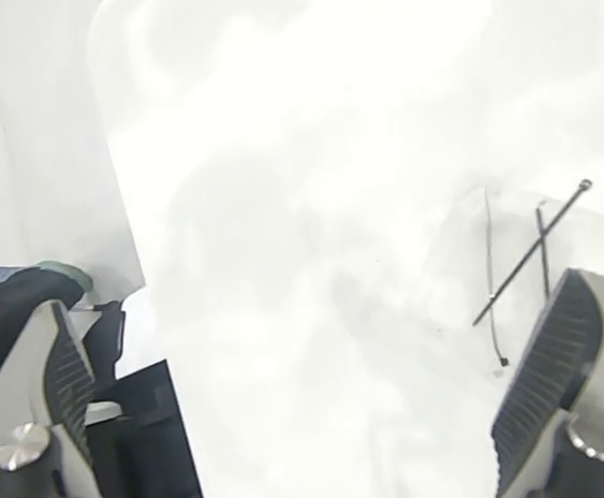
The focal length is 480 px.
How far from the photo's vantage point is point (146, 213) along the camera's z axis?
385mm

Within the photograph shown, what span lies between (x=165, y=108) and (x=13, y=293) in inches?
29.14

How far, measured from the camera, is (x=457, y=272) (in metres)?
0.269

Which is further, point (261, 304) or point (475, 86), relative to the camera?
point (261, 304)

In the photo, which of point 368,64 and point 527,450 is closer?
point 527,450

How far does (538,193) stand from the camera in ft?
0.829

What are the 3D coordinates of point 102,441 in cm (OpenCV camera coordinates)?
(-27.4, 26.6, 64.0)

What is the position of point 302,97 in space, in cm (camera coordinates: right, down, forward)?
(0.0, -10.0, 32.3)

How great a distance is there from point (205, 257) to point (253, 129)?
0.098 m

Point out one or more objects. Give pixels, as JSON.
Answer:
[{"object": "black zip ties", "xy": [543, 248]}]

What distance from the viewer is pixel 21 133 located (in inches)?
63.40

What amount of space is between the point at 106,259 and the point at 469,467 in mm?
1340

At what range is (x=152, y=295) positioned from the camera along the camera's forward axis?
0.377 m

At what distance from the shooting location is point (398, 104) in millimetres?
291

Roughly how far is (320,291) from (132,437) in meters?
0.485

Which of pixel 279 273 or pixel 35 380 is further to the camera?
pixel 279 273

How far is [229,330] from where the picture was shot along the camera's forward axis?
34.1 cm

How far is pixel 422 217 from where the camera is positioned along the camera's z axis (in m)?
0.280
